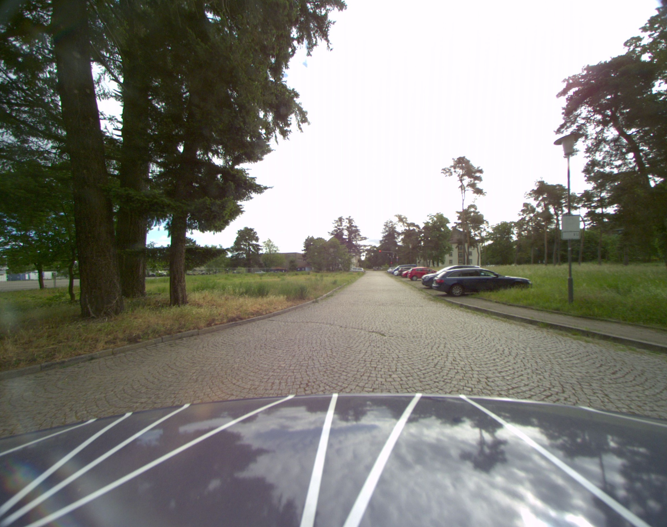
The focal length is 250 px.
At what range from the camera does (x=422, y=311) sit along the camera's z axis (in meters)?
9.15

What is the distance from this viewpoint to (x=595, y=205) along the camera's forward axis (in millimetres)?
51968

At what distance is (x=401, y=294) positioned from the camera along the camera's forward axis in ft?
49.8

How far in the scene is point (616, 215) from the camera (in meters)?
22.1

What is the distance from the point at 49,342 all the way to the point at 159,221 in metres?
3.30

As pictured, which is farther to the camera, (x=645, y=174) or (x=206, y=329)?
(x=645, y=174)

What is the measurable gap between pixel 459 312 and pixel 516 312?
1.78 meters

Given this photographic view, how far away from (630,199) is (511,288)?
19.9 metres

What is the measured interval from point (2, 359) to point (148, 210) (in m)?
3.86

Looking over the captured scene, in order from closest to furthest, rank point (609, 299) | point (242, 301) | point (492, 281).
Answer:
1. point (609, 299)
2. point (242, 301)
3. point (492, 281)

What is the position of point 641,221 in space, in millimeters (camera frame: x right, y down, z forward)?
(25872, -3526, 20546)

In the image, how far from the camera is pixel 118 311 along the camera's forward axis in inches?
255

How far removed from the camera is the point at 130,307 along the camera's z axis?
26.3 feet

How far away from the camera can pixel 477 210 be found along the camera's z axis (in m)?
66.6

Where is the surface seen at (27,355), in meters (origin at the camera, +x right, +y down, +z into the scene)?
(-5.74, 1.72, 4.65)

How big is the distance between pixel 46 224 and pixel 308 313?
23.3 ft

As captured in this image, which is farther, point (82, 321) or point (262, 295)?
point (262, 295)

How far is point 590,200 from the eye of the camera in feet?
172

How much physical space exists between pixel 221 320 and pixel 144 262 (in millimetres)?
3232

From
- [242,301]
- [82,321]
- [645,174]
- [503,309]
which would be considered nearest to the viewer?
[82,321]

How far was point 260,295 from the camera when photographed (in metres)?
12.9

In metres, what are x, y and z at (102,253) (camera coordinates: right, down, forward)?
(-5.60, -0.24, 6.07)

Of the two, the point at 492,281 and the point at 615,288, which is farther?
the point at 492,281
